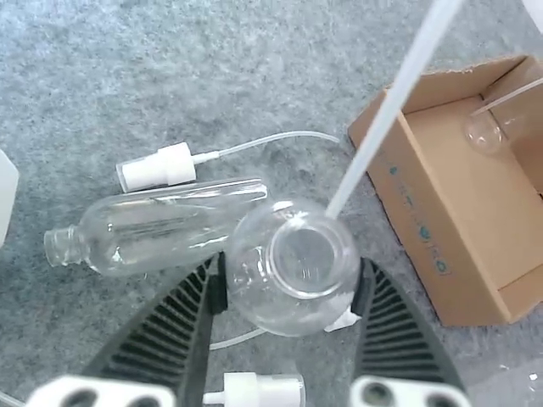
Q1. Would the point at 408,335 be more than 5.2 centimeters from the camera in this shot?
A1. Yes.

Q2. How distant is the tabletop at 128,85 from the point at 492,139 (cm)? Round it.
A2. 30 centimeters or so.

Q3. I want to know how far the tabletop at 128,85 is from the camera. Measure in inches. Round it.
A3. The camera is 10 inches from the tabletop at 128,85.

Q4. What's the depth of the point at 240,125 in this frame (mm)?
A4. Around 265 millimeters.

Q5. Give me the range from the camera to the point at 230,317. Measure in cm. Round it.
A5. The point at 230,317 sits about 22 centimeters away.

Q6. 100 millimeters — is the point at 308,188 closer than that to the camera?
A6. No.

